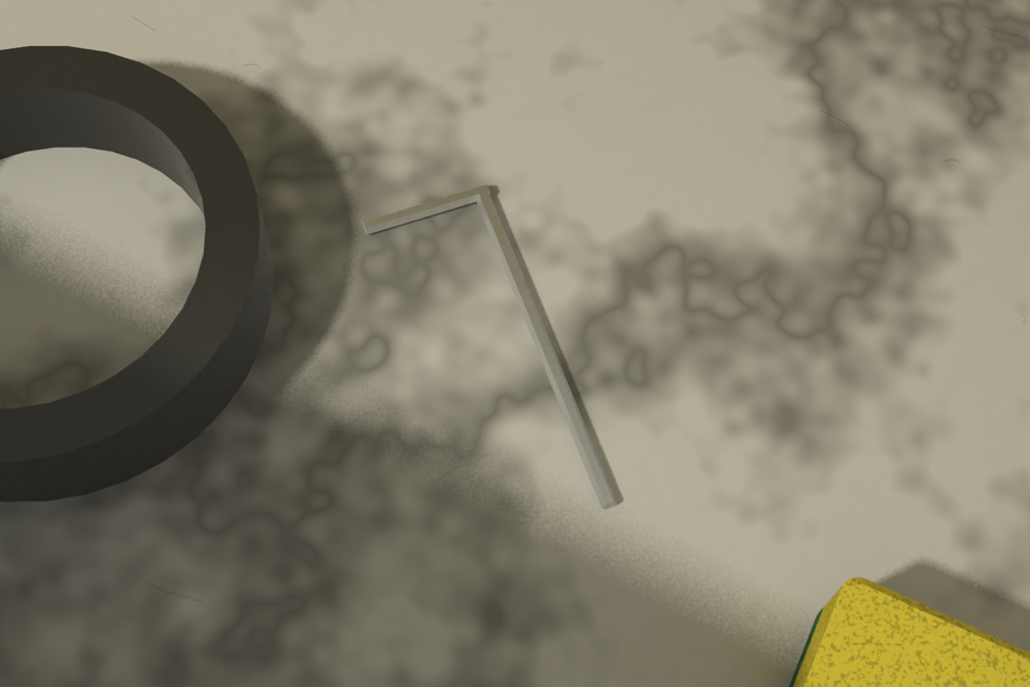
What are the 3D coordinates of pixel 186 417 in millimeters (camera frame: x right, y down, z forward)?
(-68, 15, 303)

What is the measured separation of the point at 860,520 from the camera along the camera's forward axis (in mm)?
310

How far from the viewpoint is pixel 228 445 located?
0.313 meters

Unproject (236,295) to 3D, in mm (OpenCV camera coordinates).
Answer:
(-57, -10, 301)

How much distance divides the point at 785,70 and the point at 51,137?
176mm

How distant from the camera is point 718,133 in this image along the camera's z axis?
0.350 m

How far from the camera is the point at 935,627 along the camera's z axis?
27.4 cm

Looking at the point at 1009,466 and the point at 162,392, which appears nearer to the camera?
the point at 162,392

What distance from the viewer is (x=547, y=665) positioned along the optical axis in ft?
0.969

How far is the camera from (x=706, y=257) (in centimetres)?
33.6

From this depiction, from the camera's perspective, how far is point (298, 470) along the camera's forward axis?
1.021 feet

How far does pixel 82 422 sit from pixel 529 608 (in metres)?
0.097

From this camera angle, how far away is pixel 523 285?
0.328m

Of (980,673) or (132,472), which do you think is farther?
(132,472)

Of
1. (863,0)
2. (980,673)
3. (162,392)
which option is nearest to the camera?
(980,673)

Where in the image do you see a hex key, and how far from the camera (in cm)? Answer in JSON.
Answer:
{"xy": [527, 313], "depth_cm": 32.5}

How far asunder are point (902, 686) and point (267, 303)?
0.506 ft
